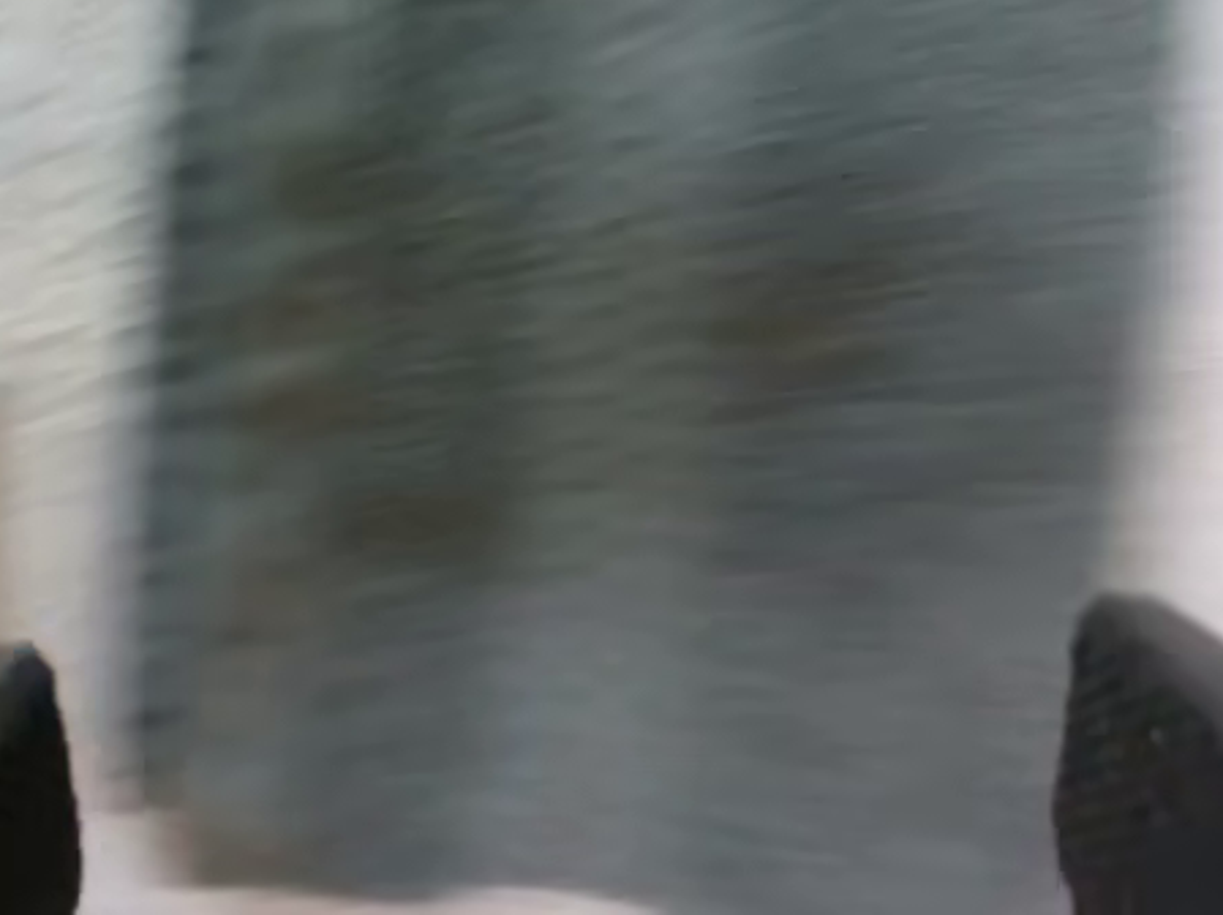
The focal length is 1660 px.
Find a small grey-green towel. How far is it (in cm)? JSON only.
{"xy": [663, 200], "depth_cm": 24.6}
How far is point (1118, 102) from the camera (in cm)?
23.1
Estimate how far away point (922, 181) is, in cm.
23.7
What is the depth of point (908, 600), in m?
0.242
